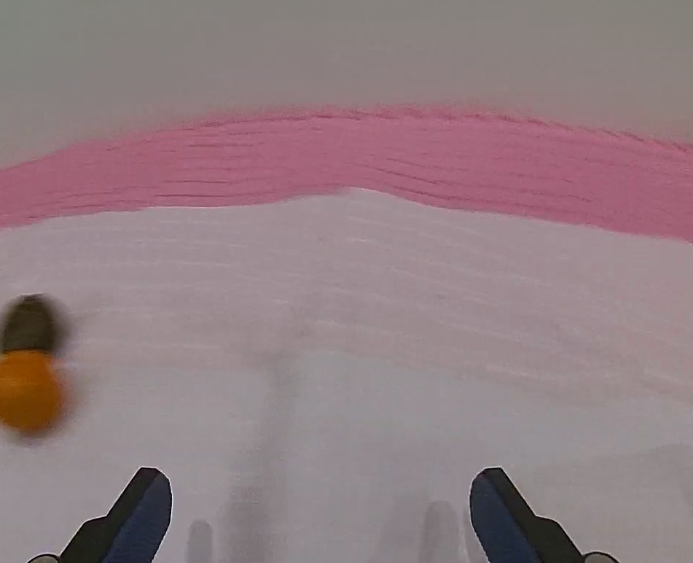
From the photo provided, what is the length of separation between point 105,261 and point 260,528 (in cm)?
19.8

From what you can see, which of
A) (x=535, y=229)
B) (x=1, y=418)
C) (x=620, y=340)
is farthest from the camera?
(x=535, y=229)

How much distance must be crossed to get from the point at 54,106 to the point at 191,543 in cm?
48.0

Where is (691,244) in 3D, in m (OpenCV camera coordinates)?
(0.233, -0.036, 0.242)

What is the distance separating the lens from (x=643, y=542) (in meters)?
0.11

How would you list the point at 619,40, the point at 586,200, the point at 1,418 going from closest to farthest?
1. the point at 1,418
2. the point at 586,200
3. the point at 619,40

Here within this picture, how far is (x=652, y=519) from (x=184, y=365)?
0.20m

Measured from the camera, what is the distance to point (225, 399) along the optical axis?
6.72 inches

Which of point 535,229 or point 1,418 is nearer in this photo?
point 1,418

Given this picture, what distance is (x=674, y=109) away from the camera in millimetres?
336

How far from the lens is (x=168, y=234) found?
26.8 centimetres

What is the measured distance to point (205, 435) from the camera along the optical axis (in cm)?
15.8

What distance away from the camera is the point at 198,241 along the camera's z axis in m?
0.26

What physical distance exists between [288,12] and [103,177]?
21.6 cm

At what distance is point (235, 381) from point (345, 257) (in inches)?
3.33

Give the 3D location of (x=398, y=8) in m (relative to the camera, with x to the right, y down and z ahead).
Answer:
(0.046, -0.235, 0.335)

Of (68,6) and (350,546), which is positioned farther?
(68,6)

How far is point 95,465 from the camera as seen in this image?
0.15 m

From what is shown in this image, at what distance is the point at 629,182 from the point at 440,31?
0.20 meters

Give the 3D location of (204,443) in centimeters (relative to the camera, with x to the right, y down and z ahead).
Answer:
(-5.3, 5.9, 15.6)

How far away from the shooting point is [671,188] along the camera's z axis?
11.52 inches

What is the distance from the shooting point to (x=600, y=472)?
13.6 centimetres
